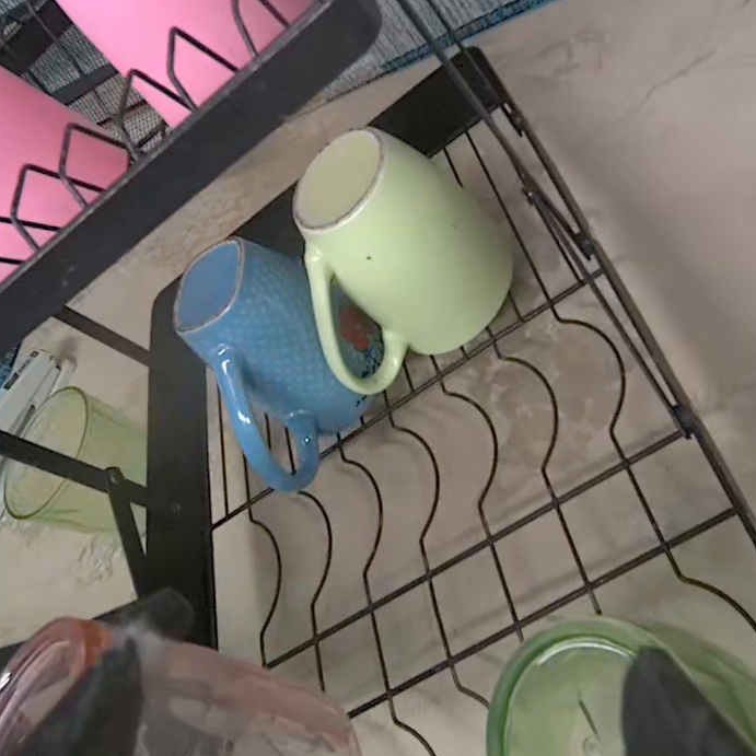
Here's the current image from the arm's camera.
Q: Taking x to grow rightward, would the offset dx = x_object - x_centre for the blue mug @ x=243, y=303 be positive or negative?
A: Negative.
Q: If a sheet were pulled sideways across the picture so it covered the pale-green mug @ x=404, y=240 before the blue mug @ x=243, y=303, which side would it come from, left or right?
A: Right.
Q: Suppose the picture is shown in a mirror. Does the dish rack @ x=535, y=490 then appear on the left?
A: Yes.
